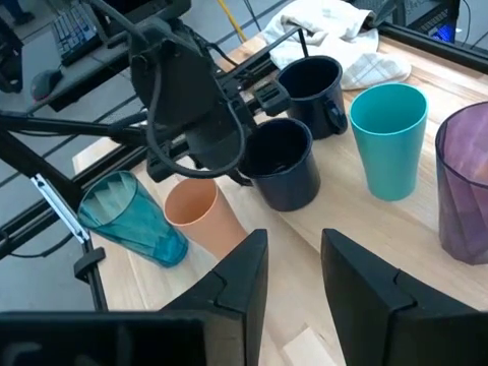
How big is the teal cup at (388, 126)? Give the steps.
Actual size ≈ 14.3 cm
Edge pixels: (388, 83), (388, 200)
Apparent size = 200 − 83 = 117 px
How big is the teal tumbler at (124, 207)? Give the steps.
Actual size ≈ 15.9 cm
Edge pixels: (89, 190), (186, 239)
Apparent size = √((186 − 89)² + (239 − 190)²) = 109 px
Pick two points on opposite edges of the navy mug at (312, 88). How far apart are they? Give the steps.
Actual size ≈ 12.4 cm
Edge pixels: (305, 57), (325, 137)
Apparent size = √((325 − 305)² + (137 − 57)²) = 82 px
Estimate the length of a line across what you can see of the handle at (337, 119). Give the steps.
Actual size ≈ 5.0 cm
Edge pixels: (332, 101), (341, 133)
Apparent size = √((341 − 332)² + (133 − 101)²) = 33 px
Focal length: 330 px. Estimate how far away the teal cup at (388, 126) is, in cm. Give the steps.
Depth = focal length × actual size / apparent size = 330 × 14.3 / 117 = 40.3 cm
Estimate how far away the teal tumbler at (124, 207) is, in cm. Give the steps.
Depth = focal length × actual size / apparent size = 330 × 15.9 / 109 = 48.1 cm
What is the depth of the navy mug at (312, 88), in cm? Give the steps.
Depth = focal length × actual size / apparent size = 330 × 12.4 / 82 = 49.9 cm
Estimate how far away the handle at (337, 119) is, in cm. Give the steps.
Depth = focal length × actual size / apparent size = 330 × 5.0 / 33 = 50.0 cm
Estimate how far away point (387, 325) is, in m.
0.062
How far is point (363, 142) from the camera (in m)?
0.349
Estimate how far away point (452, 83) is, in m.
0.558
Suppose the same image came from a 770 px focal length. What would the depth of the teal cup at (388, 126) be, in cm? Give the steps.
Depth = focal length × actual size / apparent size = 770 × 14.3 / 117 = 94.1 cm
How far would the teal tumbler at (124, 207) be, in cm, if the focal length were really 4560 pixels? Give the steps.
Depth = focal length × actual size / apparent size = 4560 × 15.9 / 109 = 665.2 cm
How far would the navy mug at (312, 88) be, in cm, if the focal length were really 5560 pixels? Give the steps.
Depth = focal length × actual size / apparent size = 5560 × 12.4 / 82 = 840.8 cm
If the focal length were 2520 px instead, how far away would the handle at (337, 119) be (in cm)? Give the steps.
Depth = focal length × actual size / apparent size = 2520 × 5.0 / 33 = 381.8 cm
